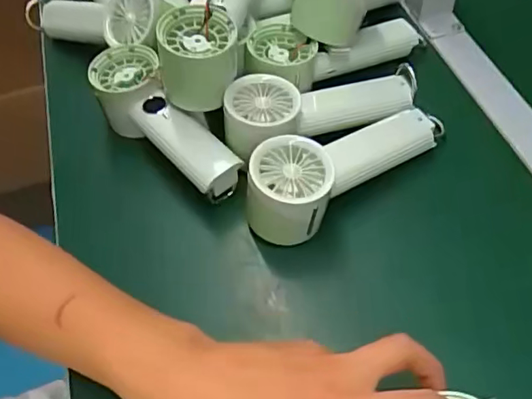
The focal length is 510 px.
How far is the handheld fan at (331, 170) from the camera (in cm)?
41.5
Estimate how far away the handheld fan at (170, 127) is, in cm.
45.7
